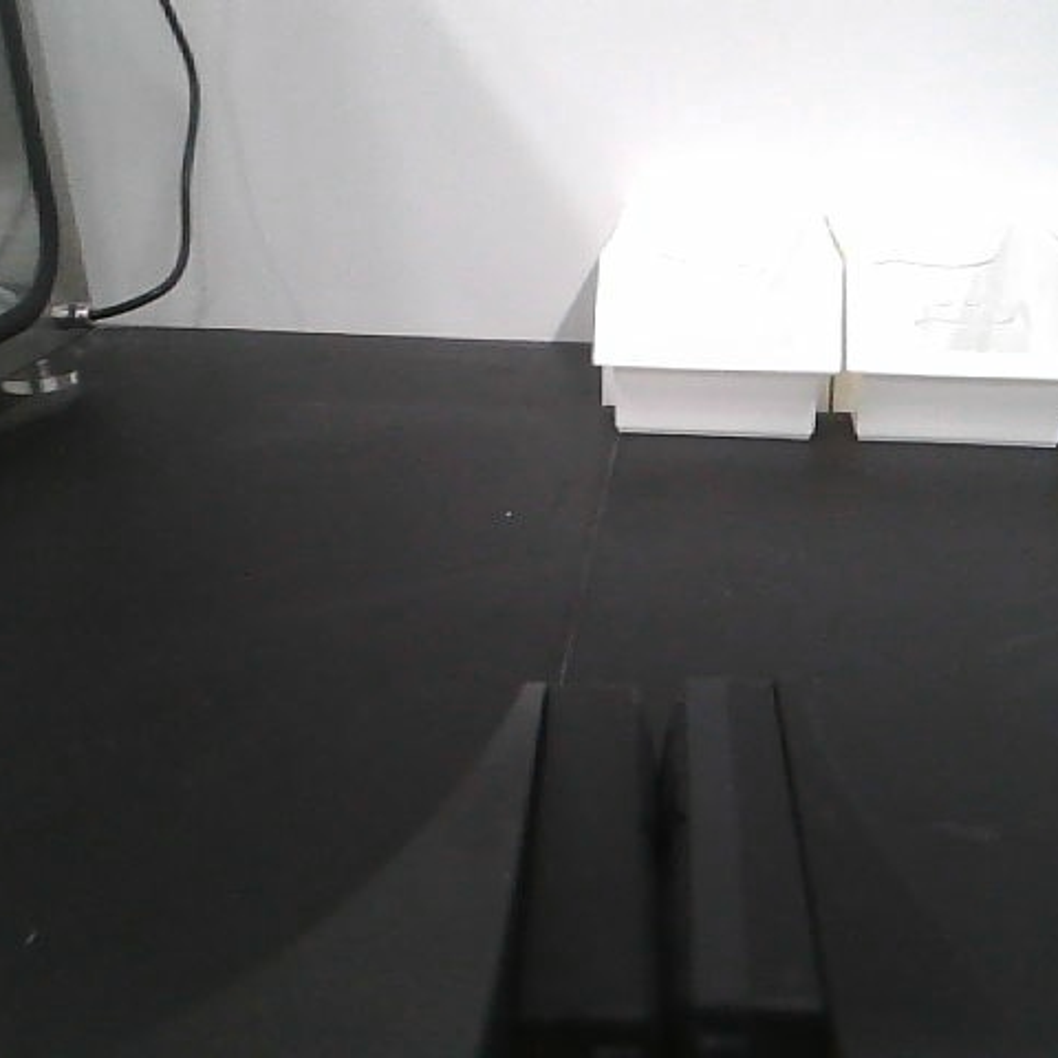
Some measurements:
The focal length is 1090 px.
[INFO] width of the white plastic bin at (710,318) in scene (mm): 153
